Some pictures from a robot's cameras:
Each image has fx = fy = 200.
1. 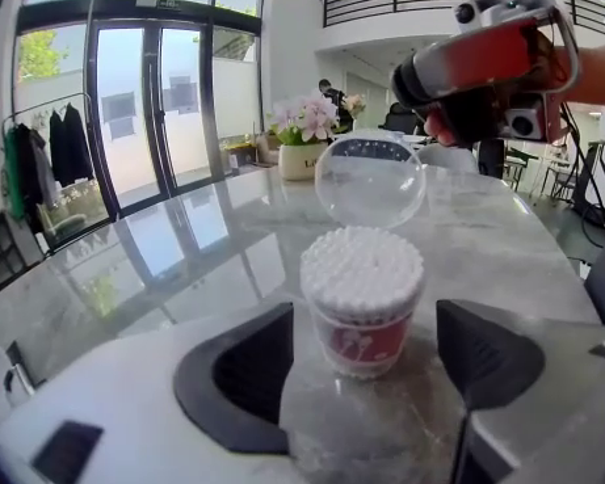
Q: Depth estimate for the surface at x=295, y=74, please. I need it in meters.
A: 2.75 m
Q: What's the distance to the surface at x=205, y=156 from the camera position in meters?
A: 2.64 m
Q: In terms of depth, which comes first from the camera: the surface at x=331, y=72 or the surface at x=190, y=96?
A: the surface at x=190, y=96
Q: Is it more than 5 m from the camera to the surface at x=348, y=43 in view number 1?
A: no
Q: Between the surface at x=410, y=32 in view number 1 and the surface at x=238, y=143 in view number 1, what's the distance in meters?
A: 3.13 m
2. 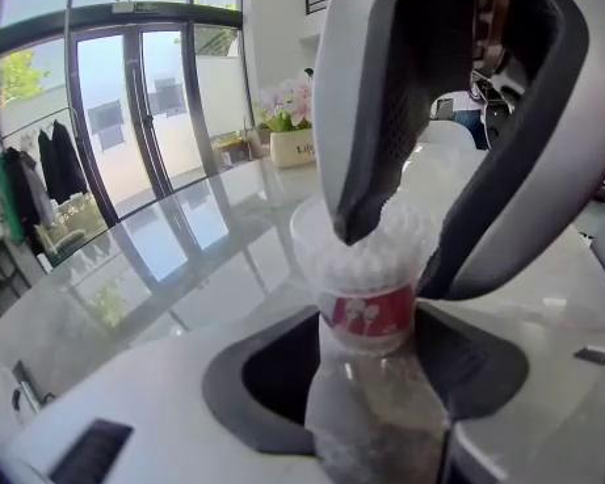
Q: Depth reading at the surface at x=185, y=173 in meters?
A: 2.56 m
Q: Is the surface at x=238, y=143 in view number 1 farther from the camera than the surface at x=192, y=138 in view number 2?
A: yes
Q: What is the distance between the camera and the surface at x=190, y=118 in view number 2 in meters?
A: 2.29 m
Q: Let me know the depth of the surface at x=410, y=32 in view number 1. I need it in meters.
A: 1.63 m
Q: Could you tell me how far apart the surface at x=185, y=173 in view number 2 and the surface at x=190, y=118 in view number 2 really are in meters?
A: 0.73 m
